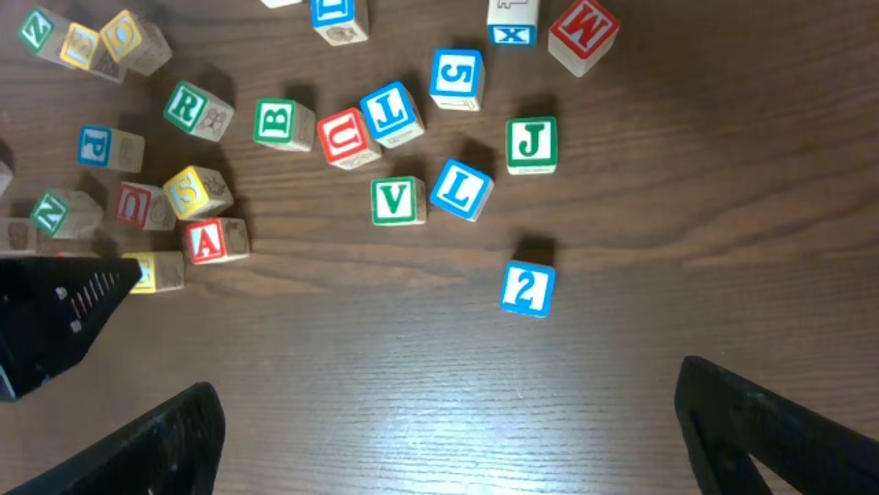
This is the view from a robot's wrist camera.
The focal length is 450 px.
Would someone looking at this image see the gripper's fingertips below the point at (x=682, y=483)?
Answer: No.
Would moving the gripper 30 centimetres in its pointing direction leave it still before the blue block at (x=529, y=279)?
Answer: no
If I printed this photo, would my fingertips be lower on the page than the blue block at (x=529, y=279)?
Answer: Yes.
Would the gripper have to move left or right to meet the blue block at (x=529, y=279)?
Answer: It's right for the blue block at (x=529, y=279).
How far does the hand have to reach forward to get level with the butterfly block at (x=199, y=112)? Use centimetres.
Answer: Still 25.8 centimetres.
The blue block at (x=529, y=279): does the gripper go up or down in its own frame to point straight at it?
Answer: It's down in the gripper's frame.
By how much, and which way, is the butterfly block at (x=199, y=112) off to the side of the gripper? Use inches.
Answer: Estimate: 6.8 inches to the left.
